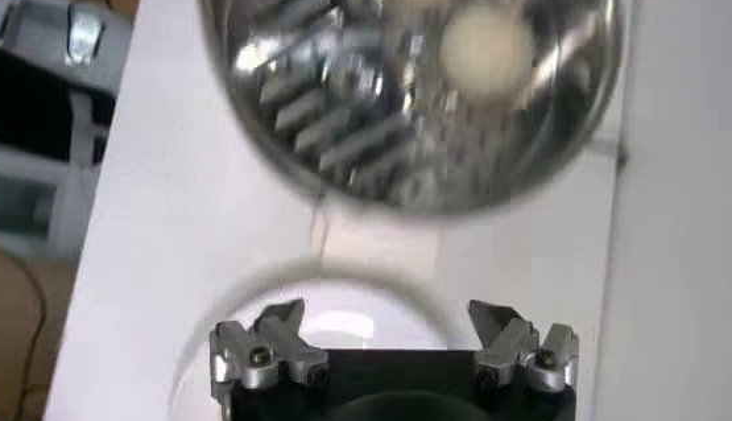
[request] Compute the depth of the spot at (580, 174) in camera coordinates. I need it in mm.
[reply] 529 mm
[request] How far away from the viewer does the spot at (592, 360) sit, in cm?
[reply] 51.6 cm
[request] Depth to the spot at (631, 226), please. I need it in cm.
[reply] 51.3 cm
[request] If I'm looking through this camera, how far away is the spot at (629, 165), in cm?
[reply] 53.2 cm
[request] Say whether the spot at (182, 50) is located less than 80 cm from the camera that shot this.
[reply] yes
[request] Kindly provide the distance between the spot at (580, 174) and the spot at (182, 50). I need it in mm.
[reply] 489 mm
